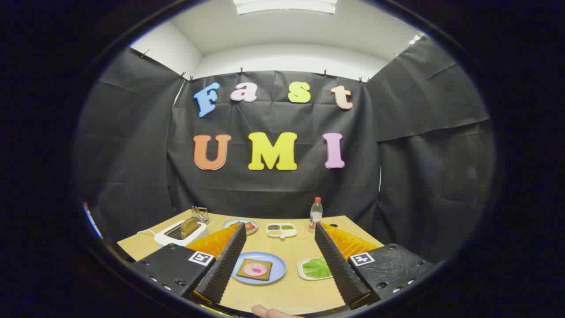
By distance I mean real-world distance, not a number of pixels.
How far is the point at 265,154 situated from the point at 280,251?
2.445ft

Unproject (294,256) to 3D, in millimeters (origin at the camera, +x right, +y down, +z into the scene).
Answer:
(30, 430, 447)

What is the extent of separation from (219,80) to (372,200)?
6.021ft

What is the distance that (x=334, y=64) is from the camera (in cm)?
105.9

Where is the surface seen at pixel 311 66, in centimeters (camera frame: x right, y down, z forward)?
(24.1, -106.3, 105.4)

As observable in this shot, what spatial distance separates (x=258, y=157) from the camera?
1022 mm

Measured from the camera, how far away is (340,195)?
104.2cm

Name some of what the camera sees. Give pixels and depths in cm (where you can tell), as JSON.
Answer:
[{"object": "small wire rack", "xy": [200, 214]}, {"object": "blue plate", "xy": [278, 269]}, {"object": "plastic bottle", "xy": [315, 214], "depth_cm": 66.0}, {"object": "white toaster", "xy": [176, 234]}, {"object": "leafy greens", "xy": [317, 267]}]

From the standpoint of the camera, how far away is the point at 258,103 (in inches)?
40.43

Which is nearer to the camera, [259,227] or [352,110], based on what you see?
[259,227]

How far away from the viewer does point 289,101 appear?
104.5cm

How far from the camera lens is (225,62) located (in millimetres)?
1027

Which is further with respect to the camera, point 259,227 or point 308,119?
point 308,119

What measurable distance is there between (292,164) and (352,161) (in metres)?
0.480

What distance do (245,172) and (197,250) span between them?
962 millimetres

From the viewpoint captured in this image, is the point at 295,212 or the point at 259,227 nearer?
the point at 259,227

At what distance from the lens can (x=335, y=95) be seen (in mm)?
1042

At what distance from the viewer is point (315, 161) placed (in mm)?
1037
